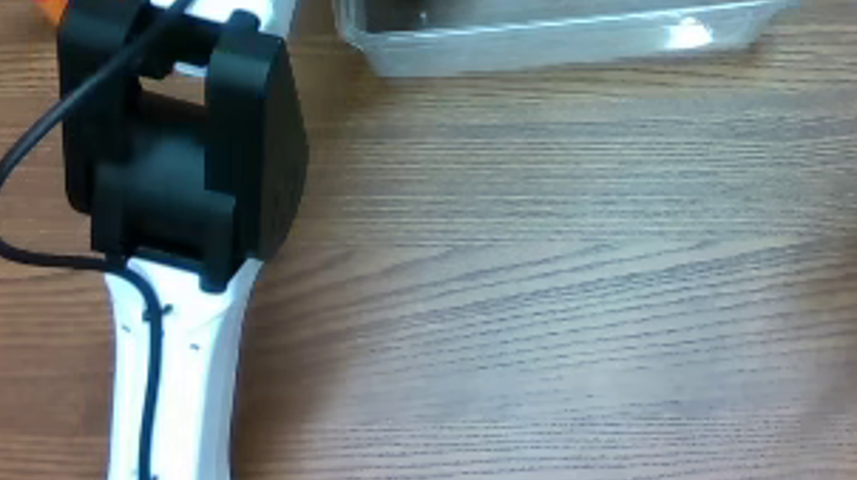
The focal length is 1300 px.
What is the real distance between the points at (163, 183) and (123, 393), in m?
0.13
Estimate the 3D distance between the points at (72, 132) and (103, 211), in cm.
4.2
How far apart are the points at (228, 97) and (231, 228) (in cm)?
7.0
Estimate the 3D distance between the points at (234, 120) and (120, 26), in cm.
5.9
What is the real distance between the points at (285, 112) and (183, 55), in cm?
5.3
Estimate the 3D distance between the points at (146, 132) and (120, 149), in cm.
1.9
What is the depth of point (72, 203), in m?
0.58
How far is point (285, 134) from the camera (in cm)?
56.3
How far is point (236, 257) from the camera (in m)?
0.58
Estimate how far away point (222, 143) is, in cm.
53.7
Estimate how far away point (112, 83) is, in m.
0.53
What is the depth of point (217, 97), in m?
0.53
